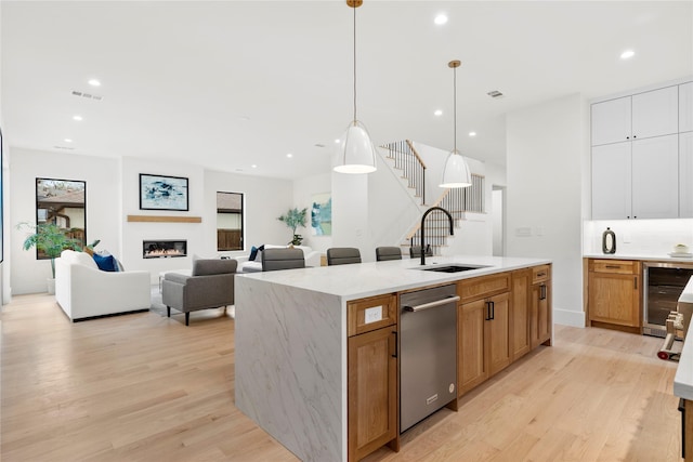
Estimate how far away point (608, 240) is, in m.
4.38
